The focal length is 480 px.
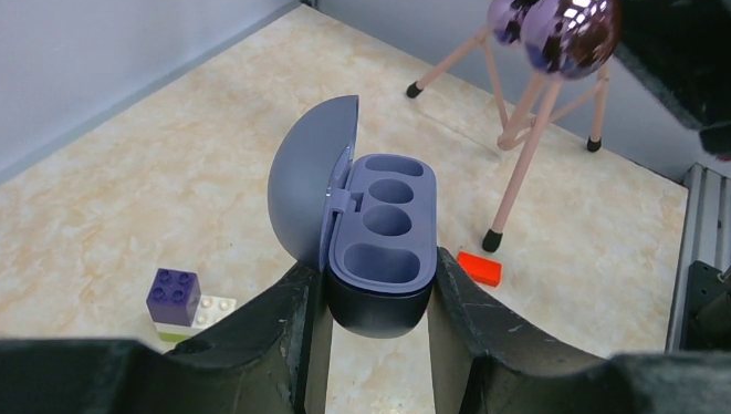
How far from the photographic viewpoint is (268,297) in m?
0.100

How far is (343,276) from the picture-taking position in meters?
0.113

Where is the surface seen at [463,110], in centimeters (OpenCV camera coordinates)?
(15.2, -14.9, 73.2)

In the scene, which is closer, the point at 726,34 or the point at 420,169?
the point at 726,34

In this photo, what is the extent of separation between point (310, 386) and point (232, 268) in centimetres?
41.7

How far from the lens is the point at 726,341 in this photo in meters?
0.495

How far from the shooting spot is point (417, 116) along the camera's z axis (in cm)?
70.4

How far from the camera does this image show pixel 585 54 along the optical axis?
0.085m

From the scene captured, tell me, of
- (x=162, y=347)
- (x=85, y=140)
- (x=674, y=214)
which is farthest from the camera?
(x=674, y=214)

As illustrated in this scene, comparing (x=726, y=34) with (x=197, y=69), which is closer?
(x=726, y=34)

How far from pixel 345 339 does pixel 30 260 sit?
31.8 centimetres

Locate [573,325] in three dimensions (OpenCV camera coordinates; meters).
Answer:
(0.228, 0.131, 0.519)

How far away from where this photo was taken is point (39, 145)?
1.876 feet

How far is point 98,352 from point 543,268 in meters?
0.580

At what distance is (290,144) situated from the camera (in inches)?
4.76

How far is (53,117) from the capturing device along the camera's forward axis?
57.8cm

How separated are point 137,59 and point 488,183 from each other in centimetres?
50.2
